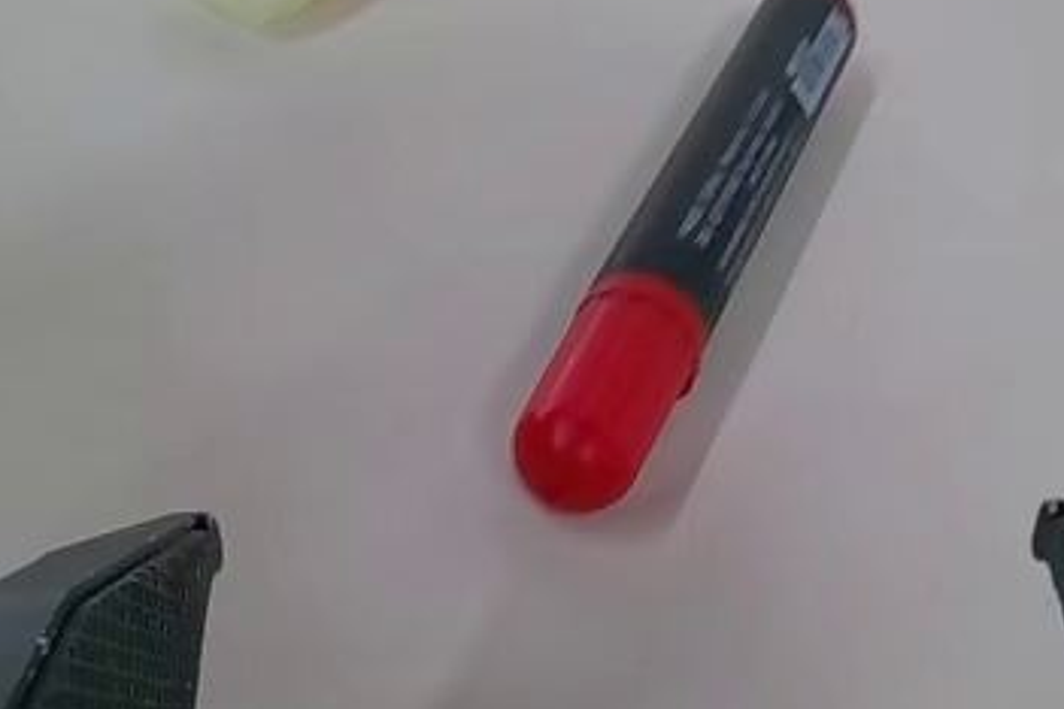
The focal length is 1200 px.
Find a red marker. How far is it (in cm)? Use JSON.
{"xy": [622, 371], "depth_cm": 15.2}
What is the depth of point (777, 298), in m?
0.18
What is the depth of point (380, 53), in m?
0.21
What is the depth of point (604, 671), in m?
0.14
